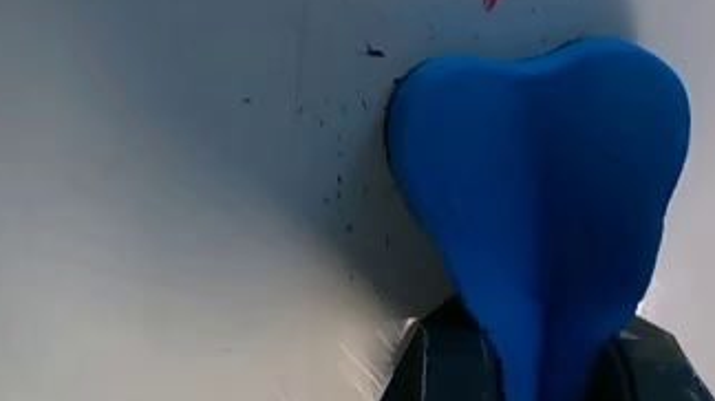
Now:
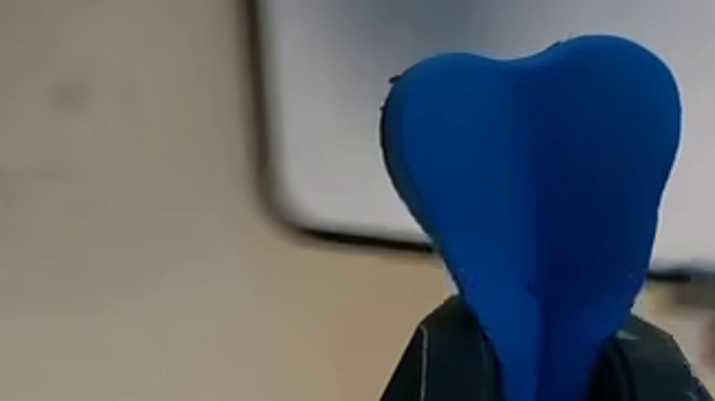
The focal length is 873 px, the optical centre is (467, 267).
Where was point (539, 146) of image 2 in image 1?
moved
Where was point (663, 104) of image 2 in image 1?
on the gripper
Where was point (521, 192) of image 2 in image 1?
moved
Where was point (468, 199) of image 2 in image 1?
moved
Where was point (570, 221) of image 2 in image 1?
moved
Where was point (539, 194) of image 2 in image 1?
moved
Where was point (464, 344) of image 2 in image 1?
on the gripper
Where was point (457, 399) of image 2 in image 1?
on the gripper
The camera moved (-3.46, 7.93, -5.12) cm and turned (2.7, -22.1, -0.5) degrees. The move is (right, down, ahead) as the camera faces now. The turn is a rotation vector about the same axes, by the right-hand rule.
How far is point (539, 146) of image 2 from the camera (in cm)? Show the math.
Same point in image 1: it moved, so can't triangulate
Estimated depth ~ 10.0 cm
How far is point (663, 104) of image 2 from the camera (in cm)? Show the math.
Same point in image 1: it moves with the camera, so can't triangulate
Estimated depth ~ 10.1 cm
